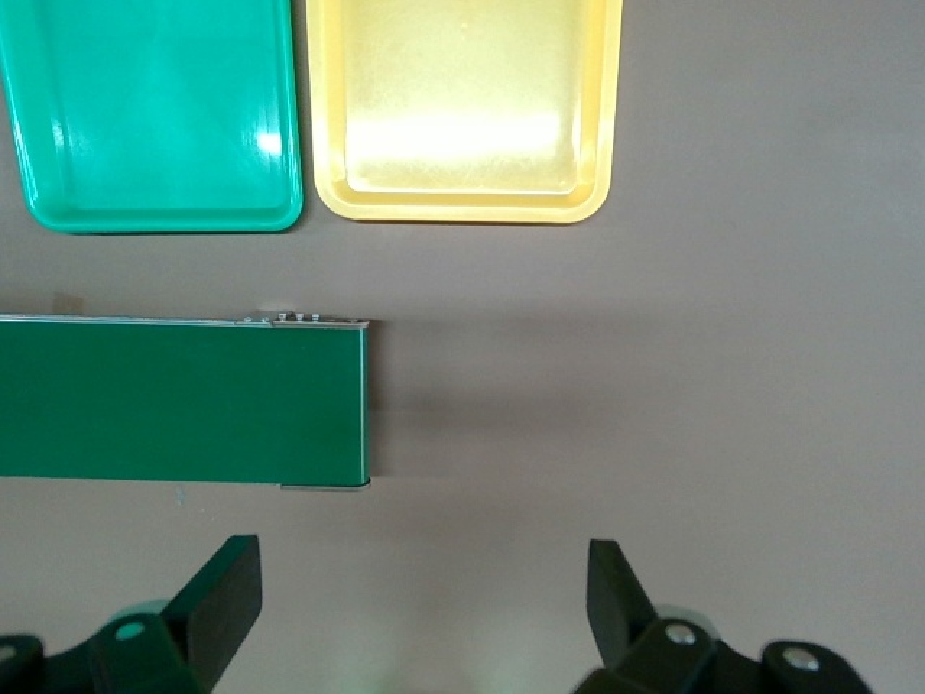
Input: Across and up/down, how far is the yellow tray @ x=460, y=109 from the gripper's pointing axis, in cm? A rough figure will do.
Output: right by 1 centimetre and up by 24 centimetres
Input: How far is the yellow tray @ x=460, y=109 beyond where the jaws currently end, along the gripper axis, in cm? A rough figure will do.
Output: around 38 centimetres
